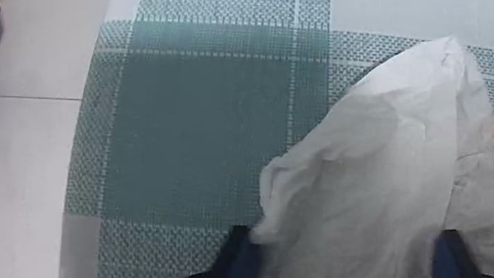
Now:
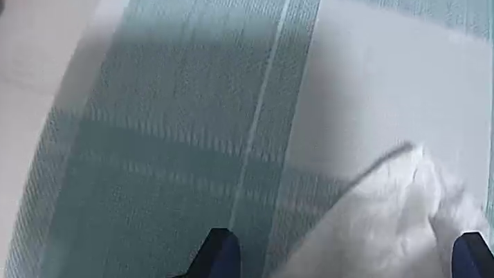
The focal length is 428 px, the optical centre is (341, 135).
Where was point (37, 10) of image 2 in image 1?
[37, 25]
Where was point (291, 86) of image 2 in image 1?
out of view
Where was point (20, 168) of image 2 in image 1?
[45, 177]
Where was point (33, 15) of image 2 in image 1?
[34, 31]
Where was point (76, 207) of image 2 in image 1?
[140, 100]
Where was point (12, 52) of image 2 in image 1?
[19, 70]
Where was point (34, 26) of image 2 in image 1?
[37, 41]
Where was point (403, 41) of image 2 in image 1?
out of view
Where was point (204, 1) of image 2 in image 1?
out of view
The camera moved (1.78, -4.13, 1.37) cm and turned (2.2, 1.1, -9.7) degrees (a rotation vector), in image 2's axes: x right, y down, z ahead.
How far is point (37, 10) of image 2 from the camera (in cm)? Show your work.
In image 1: (37, 25)
Lens distortion: too large to triangulate
Depth by eye ≈ 55.5 cm
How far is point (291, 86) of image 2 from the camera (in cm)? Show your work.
In image 1: out of view, so can't triangulate
Depth by eye ≈ 14.6 cm
